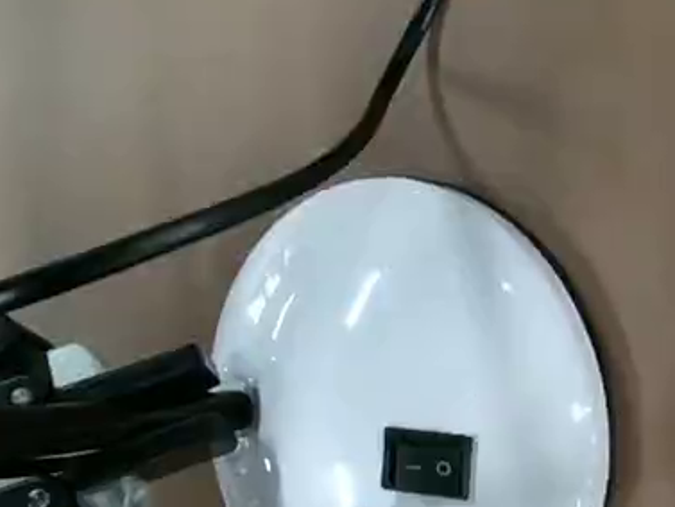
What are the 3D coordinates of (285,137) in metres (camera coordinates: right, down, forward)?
(-0.016, -0.038, 0.235)

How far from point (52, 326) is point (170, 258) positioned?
3.58 inches

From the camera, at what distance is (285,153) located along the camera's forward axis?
0.770 ft

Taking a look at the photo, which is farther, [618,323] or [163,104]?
[163,104]

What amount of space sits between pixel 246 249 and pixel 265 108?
4.8 centimetres

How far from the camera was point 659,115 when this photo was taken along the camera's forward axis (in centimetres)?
15.4

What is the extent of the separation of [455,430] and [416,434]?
0.01 m

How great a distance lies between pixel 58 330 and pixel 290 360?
0.525 feet

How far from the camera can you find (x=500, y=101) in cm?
18.2

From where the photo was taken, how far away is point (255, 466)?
21.6cm

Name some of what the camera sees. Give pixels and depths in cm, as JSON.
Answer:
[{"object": "small black switch", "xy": [428, 463], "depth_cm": 17.7}]

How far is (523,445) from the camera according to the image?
0.16 meters

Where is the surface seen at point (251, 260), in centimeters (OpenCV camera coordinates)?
(-2.6, 0.3, 22.1)

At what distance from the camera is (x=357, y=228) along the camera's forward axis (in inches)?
7.73

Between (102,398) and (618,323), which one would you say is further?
(102,398)

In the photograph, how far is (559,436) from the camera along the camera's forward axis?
0.16 m

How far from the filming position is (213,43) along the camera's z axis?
0.26m

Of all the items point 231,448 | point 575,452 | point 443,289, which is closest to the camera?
point 575,452
